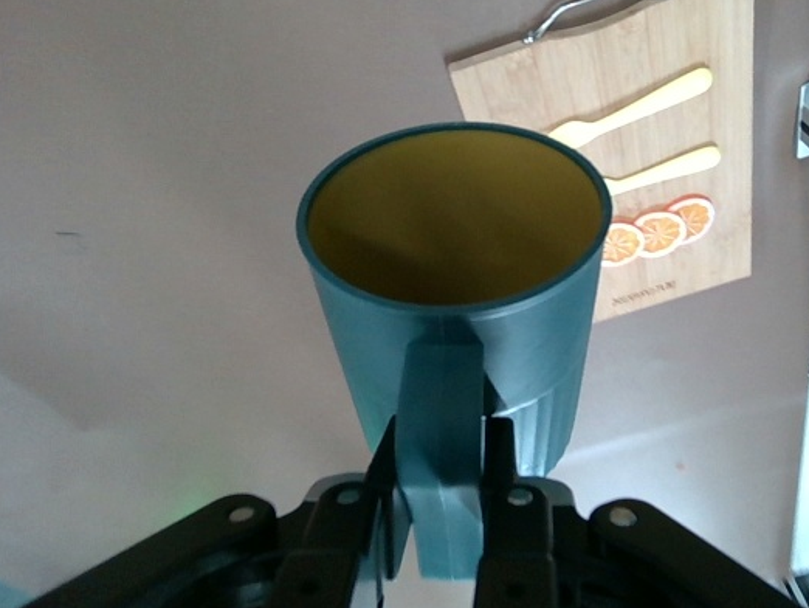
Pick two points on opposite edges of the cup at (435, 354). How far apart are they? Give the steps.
Physical size ≈ 6.8 cm
Edges: (347, 384), (594, 301)
Apparent size = √((594 − 347)² + (384 − 301)²) = 261 px
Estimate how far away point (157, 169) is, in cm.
49.0
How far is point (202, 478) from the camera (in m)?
0.772
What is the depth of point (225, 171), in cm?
50.0
